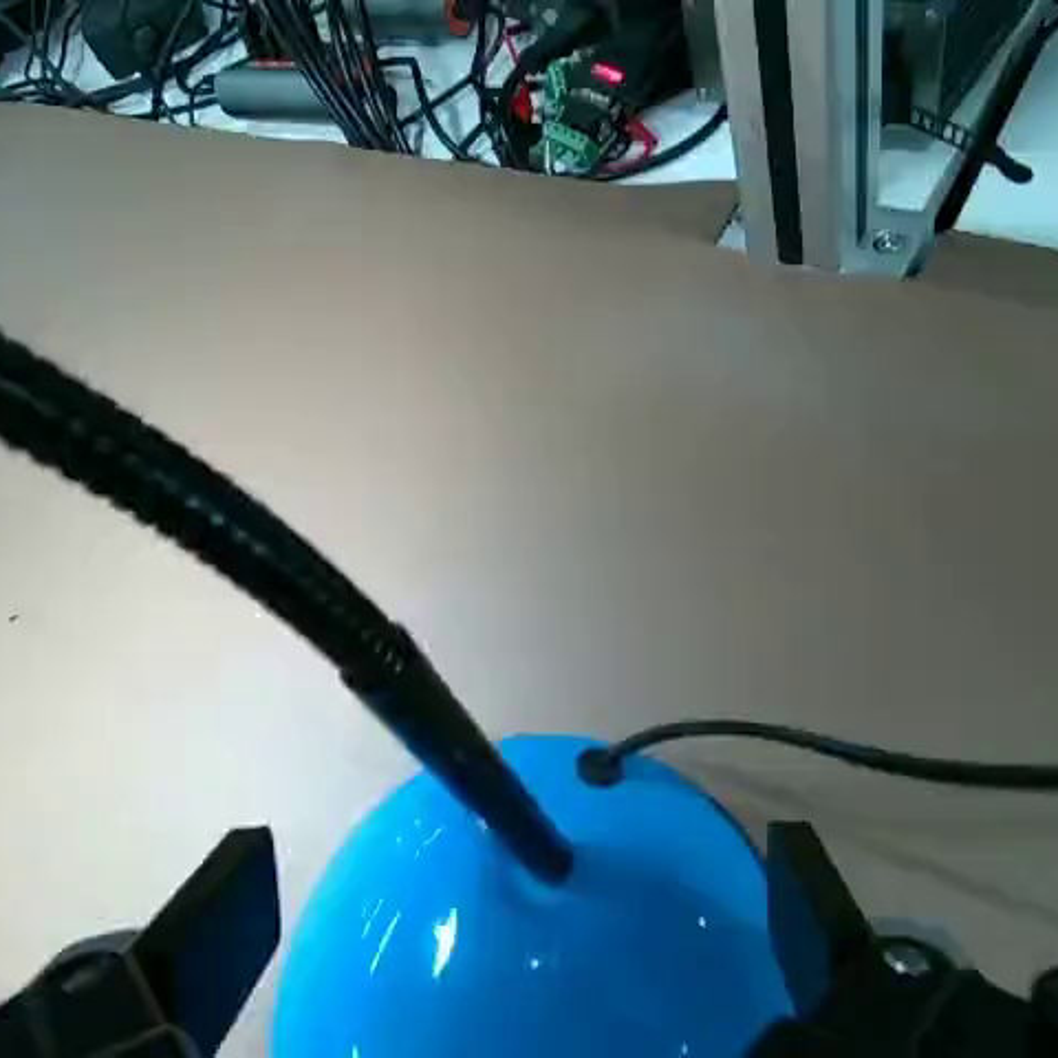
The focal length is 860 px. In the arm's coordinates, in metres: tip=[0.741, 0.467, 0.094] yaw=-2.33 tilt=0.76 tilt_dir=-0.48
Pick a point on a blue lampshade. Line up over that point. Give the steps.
Blue lampshade: at (428, 953)
Where the gripper would land: (529, 831)
Offset right in the image: about -0.046 m
Offset up in the image: about -0.009 m
Image right, in the arm's axes = (cos(yaw), sin(yaw)) = (cos(-2.33), sin(-2.33)) = (-0.688, -0.725)
Image up, in the arm's axes = (-sin(yaw), cos(yaw)) = (0.725, -0.688)
Move = offset right * image right + offset up * image up = -0.046 * (-0.688, -0.725) + (-0.009) * (0.725, -0.688) = (0.025, 0.040) m
Target = tip + move = (0.741, 0.467) + (0.025, 0.040) = (0.766, 0.507) m
Distance to move = sqrt(0.025^2 + 0.040^2) = 0.047 m
Lined up already (within 0.02 m)? 0.047 >= 0.02, so no
